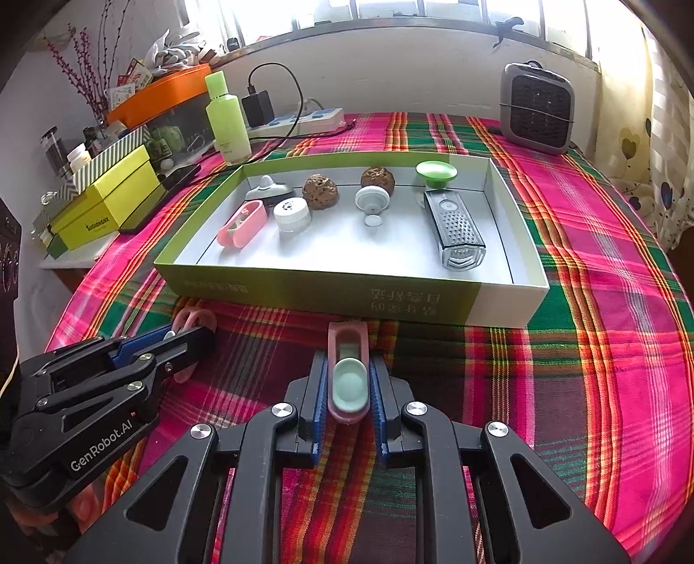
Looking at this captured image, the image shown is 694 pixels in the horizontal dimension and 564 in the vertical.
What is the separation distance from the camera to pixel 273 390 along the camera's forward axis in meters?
0.13

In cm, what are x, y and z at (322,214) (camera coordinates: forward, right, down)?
(21.4, -1.9, -6.3)

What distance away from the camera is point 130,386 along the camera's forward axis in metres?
0.07

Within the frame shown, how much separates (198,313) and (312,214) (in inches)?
4.90

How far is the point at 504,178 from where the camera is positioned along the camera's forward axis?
0.23m

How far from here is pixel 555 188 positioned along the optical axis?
0.691ft

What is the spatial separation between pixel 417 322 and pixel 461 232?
60 millimetres

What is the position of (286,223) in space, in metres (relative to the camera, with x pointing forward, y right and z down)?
(0.193, -0.044, -0.051)

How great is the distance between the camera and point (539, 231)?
0.563 ft

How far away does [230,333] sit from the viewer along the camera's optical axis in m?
0.15

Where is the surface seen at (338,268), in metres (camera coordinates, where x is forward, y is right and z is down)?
(0.173, -0.004, -0.015)

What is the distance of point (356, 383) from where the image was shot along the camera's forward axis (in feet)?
0.34

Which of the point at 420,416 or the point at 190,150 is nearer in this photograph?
the point at 420,416

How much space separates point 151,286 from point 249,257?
0.11 m

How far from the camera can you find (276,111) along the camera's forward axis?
0.53 meters

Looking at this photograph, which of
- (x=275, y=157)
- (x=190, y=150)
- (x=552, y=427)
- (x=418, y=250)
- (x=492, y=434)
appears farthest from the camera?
(x=190, y=150)

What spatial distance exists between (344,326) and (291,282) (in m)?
0.04

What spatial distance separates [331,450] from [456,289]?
0.09 meters

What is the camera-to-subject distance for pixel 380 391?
0.293ft

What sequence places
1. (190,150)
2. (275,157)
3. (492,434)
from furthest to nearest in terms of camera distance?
(190,150) → (275,157) → (492,434)

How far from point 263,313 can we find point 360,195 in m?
0.11

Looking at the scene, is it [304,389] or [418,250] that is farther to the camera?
[418,250]

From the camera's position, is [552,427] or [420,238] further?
[420,238]
